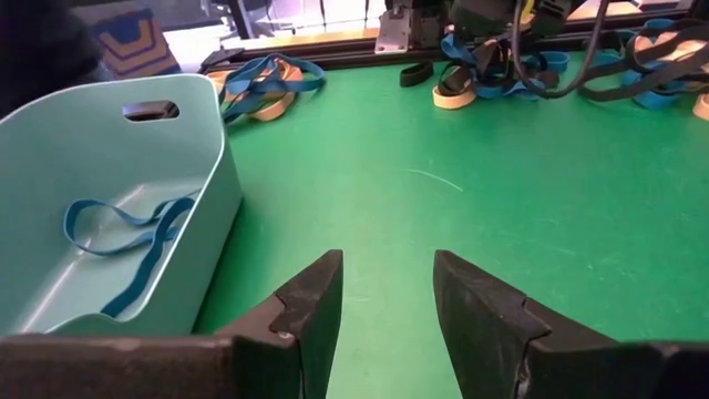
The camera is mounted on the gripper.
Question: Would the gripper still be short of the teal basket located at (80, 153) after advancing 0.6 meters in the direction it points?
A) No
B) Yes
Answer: A)

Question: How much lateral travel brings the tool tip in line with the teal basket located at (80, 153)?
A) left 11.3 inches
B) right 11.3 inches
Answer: A)

